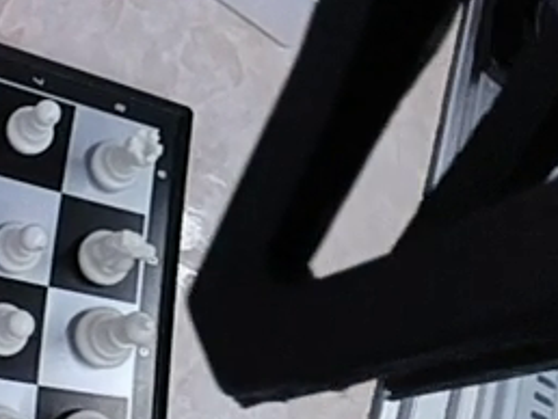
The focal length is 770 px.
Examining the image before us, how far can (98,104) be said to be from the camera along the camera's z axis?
0.261 meters

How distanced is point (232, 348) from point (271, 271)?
11mm

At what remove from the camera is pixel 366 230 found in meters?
0.347

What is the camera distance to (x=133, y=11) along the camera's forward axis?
0.976 ft

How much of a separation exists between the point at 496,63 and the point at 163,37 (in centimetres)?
21.1

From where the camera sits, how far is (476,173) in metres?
0.104

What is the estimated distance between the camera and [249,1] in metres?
0.318

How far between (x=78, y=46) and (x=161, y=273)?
92mm

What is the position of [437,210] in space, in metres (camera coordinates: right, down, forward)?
(0.022, 0.000, 0.106)

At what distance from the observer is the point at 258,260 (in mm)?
88

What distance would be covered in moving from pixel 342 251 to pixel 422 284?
10.26 inches

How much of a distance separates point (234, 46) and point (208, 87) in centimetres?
2.6

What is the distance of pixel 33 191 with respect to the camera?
0.786 ft

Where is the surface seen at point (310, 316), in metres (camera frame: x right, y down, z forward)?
(0.003, 0.012, 0.084)

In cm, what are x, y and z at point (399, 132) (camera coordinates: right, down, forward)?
(5.9, -3.8, 37.5)

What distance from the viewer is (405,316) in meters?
0.076

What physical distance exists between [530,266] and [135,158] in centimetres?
18.2

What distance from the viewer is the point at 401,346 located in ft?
0.252
